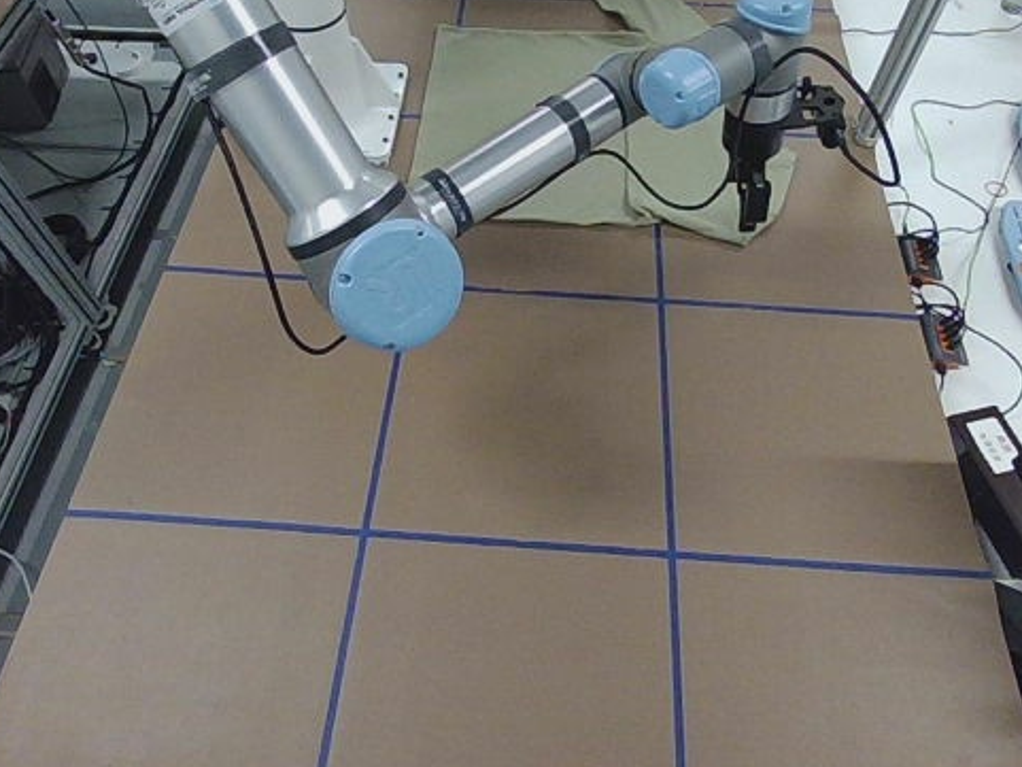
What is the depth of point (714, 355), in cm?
118.4
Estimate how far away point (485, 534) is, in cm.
102.4
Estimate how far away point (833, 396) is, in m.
1.144
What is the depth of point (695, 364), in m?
1.176
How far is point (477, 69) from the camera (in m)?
1.564
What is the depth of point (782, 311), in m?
1.229
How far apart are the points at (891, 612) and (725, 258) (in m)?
0.577
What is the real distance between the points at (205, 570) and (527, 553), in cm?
41.1
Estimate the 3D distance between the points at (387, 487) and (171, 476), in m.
0.297
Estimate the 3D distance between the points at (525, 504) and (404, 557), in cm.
17.2
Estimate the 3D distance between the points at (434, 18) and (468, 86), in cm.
24.0
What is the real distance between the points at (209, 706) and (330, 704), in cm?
13.9
